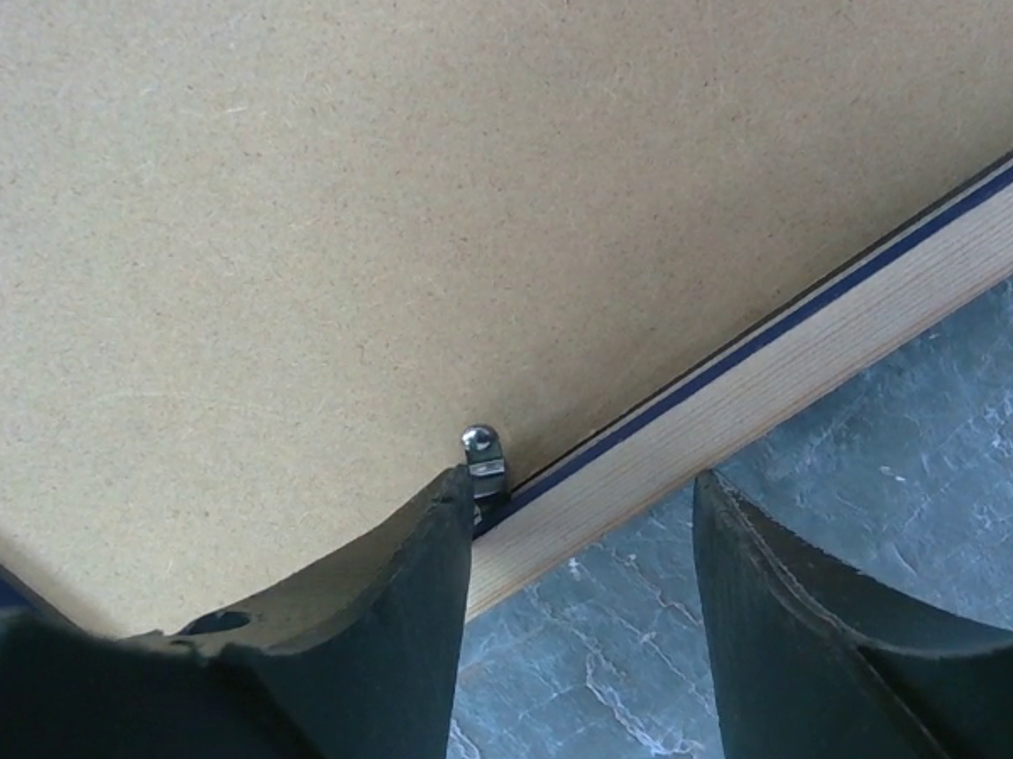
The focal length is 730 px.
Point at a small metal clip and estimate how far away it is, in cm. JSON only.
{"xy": [482, 455], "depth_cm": 15.1}
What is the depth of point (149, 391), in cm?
14.4
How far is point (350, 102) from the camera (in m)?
0.13
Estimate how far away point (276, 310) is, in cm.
14.0
